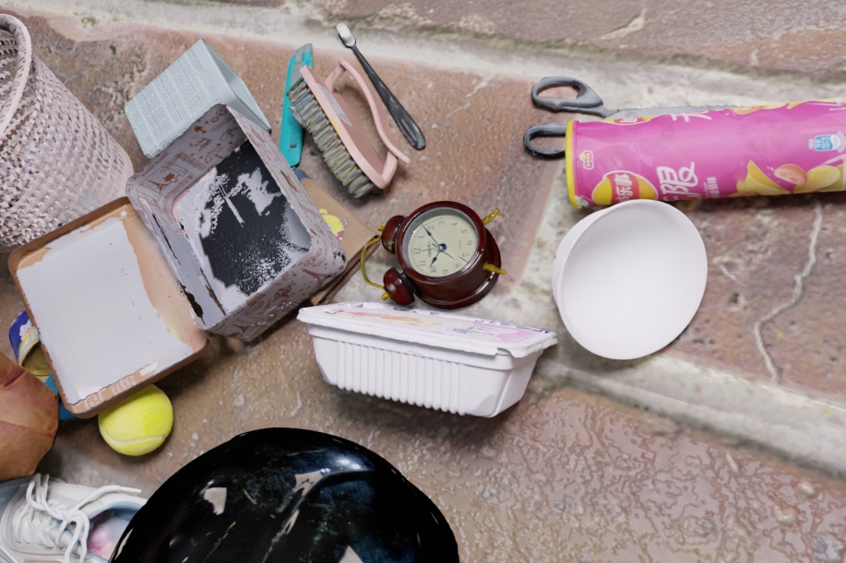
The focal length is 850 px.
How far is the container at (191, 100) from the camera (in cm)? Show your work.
Edges: (140, 149), (246, 84)
Real size across the view ~ 12.6 cm
Size in the image = sqrt((246 - 140)**2 + (149 - 84)**2) = 124 px
Distance from the camera = focal length * real size / size in the image = 850 * 12.6 / 124 = 86.4 cm
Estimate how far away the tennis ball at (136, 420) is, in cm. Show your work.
Edges: (105, 441), (171, 403)
Real size across the view ~ 6.9 cm
Size in the image = sqrt((171 - 105)**2 + (441 - 403)**2) = 76 px
Distance from the camera = focal length * real size / size in the image = 850 * 6.9 / 76 = 77.2 cm
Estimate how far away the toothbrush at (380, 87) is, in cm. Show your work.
Edges: (338, 23), (423, 149)
Real size across the view ~ 14.9 cm
Size in the image = sqrt((423 - 338)**2 + (149 - 23)**2) = 152 px
Distance from the camera = focal length * real size / size in the image = 850 * 14.9 / 152 = 83.3 cm
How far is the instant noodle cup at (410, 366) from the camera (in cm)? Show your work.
Edges: (297, 315), (540, 356)
Real size across the view ~ 18.8 cm
Size in the image = sqrt((540 - 297)**2 + (356 - 315)**2) = 246 px
Distance from the camera = focal length * real size / size in the image = 850 * 18.8 / 246 = 65.0 cm
